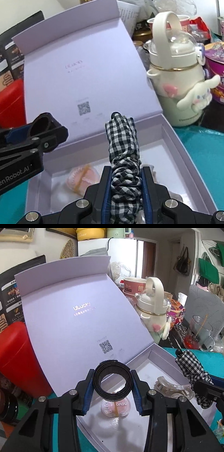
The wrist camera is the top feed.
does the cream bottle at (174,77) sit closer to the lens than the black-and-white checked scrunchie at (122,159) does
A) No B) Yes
A)
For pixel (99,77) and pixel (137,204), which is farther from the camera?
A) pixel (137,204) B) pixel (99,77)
B)
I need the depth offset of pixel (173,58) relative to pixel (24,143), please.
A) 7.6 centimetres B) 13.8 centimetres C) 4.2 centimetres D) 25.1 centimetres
A)
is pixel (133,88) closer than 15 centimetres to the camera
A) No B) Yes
A)
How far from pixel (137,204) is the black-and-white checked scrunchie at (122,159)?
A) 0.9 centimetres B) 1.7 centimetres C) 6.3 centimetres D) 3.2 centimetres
D)
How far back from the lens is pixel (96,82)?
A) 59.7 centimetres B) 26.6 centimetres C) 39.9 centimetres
B)
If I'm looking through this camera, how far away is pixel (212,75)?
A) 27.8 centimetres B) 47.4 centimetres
A)
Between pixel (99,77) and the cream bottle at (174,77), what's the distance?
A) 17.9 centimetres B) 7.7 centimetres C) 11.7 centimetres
C)
